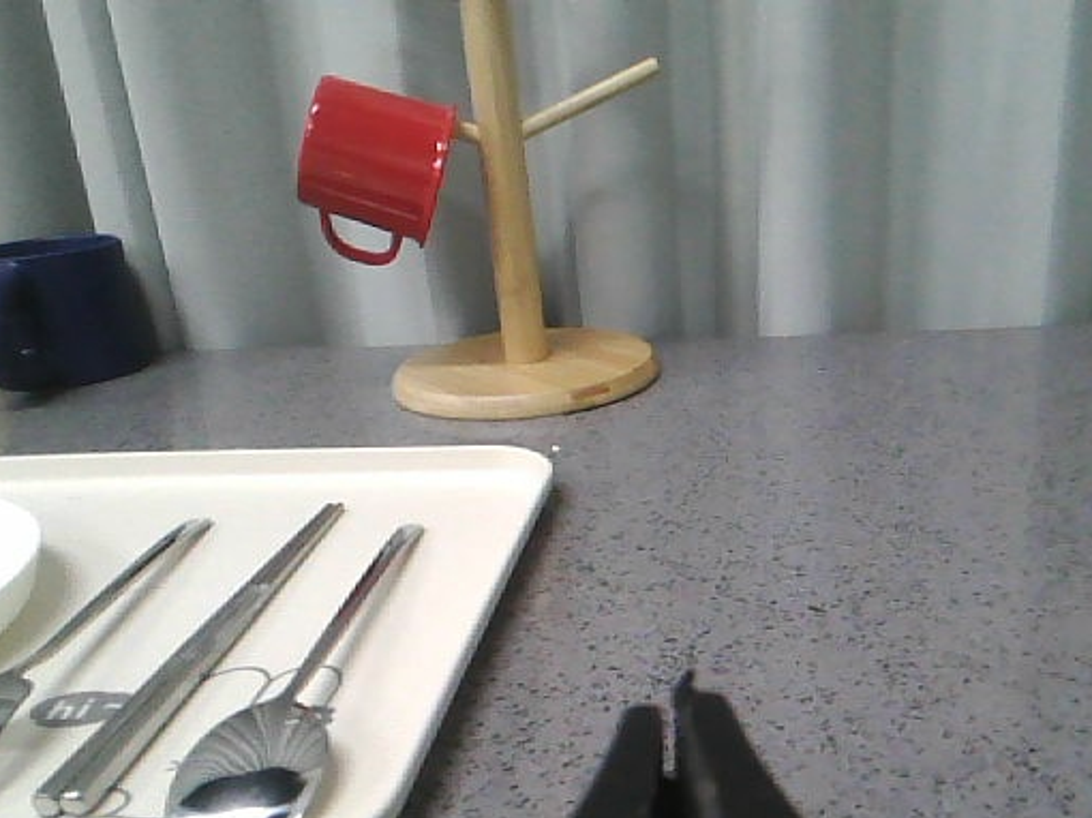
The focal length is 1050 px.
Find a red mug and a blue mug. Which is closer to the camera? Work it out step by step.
Red mug: at (375, 148), depth ~ 50.8 cm
Blue mug: at (67, 322), depth ~ 62.4 cm
Depths: 50.8 < 62.4
Answer: red mug
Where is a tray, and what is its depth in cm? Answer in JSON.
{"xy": [103, 504], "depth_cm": 45.3}
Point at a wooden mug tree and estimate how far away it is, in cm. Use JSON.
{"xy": [527, 369], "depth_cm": 58.0}
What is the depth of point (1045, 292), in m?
0.637
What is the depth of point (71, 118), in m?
0.674
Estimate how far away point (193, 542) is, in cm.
41.4
